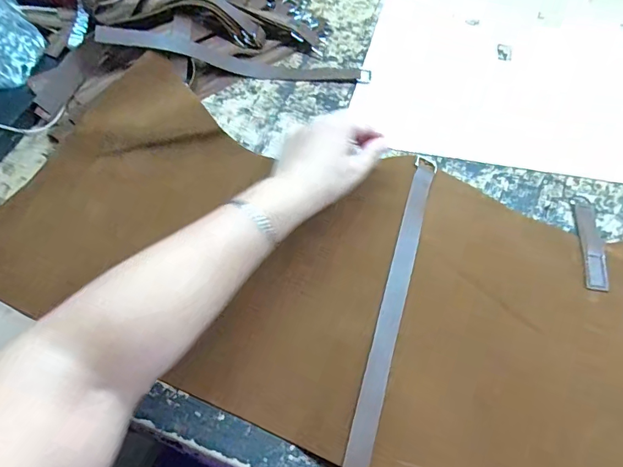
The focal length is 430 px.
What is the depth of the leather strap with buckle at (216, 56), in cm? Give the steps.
Endpoints: (94, 30), (364, 82)
Real size ≈ 33.0 cm
Size in the image = √((364 − 94)² + (82 − 30)²) = 275 px
Distance from the camera = focal length × real size / size in the image = 430 × 33.0 / 275 = 51.6 cm
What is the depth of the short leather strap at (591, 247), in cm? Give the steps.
Endpoints: (585, 203), (599, 291)
Real size ≈ 8.7 cm
Size in the image = √((599 − 585)² + (291 − 203)²) = 89 px
Distance from the camera = focal length × real size / size in the image = 430 × 8.7 / 89 = 42.0 cm
